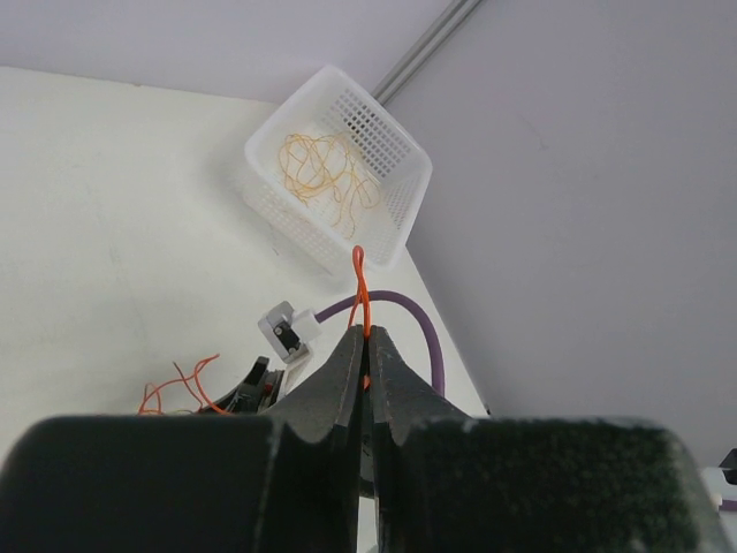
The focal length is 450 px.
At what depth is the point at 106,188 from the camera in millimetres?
542

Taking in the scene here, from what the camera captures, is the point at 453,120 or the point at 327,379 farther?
the point at 453,120

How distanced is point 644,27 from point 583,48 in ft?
0.265

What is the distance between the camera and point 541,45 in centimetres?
71.5

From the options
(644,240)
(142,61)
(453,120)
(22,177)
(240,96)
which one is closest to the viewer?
(22,177)

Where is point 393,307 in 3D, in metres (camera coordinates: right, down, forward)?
(0.038, 0.040, 0.776)

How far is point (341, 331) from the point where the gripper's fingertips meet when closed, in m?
0.533

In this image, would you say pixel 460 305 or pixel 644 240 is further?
pixel 460 305

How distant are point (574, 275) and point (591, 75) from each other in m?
0.308

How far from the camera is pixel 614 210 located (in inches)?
26.99

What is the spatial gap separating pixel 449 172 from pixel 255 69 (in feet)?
1.279

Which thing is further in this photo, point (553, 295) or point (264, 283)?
point (553, 295)

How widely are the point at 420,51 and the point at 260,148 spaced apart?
41.6 centimetres

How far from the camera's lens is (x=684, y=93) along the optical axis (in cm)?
60.3

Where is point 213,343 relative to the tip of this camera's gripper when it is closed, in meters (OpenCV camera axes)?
(-0.188, 0.055, 0.395)

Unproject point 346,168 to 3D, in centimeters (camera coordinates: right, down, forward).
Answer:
(-4.7, -21.5, 84.8)

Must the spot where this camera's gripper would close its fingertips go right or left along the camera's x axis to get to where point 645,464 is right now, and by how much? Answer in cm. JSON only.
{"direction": "right", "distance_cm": 2.1}

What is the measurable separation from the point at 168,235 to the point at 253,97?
339 millimetres

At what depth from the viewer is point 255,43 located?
26.27 inches

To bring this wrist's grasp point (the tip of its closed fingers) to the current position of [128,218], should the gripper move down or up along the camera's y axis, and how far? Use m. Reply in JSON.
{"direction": "up", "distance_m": 0.096}

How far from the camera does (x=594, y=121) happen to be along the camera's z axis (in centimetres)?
68.3

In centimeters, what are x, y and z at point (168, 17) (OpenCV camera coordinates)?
(-25.6, -33.7, 56.6)

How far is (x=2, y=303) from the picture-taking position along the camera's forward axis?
428 millimetres

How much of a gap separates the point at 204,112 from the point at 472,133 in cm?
46.1

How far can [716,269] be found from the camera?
24.04 inches

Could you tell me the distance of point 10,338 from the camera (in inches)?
16.54

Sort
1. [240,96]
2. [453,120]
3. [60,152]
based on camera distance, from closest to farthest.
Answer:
1. [60,152]
2. [240,96]
3. [453,120]
